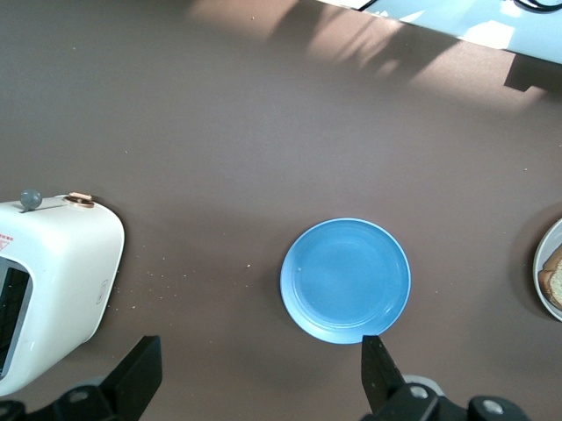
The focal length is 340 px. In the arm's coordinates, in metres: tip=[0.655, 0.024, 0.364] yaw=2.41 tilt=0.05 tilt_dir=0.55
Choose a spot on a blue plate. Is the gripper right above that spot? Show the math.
Blue plate: pixel (345, 281)
Spot straight below the gripper: (280, 222)
Offset right in the image ≈ 0.100 m
Offset up in the image ≈ -0.095 m
Image right, in the arm's axes = (cos(yaw), sin(yaw)) = (cos(2.41), sin(2.41)) = (-0.744, 0.668)
Image up, in the arm's axes = (-sin(yaw), cos(yaw)) = (-0.668, -0.744)
Move = offset right × image right + offset up × image up = 0.100 × (-0.744, 0.668) + (-0.095) × (-0.668, -0.744) = (-0.011, 0.137) m
Goal = tip + move = (0.655, 0.024) + (-0.011, 0.137) = (0.644, 0.161) m
Distance to move = √((-0.011)² + 0.137²) = 0.137 m
Lined up (within 0.02 m)? 0.137 ≥ 0.02, so no
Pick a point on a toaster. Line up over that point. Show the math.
Toaster: pixel (68, 278)
Spot straight below the gripper: (280, 222)
Offset right in the image ≈ -0.248 m
Offset up in the image ≈ -0.040 m
Image right, in the arm's axes = (cos(yaw), sin(yaw)) = (cos(2.41), sin(2.41)) = (-0.744, 0.668)
Image up, in the arm's axes = (-sin(yaw), cos(yaw)) = (-0.668, -0.744)
Move = offset right × image right + offset up × image up = -0.248 × (-0.744, 0.668) + (-0.040) × (-0.668, -0.744) = (0.211, -0.136) m
Goal = tip + move = (0.655, 0.024) + (0.211, -0.136) = (0.866, -0.112) m
Distance to move = √(0.211² + (-0.136)²) = 0.251 m
Lined up before the move (within 0.02 m)? 0.251 ≥ 0.02, so no
